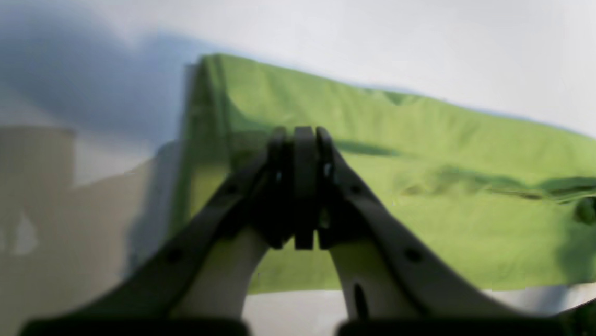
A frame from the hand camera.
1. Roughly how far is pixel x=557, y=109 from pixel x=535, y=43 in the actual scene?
Approximately 0.066 m.
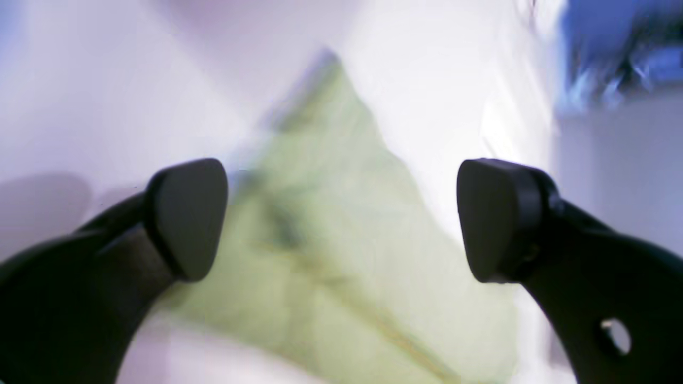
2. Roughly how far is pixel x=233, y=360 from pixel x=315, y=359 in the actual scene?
Approximately 0.068 m.
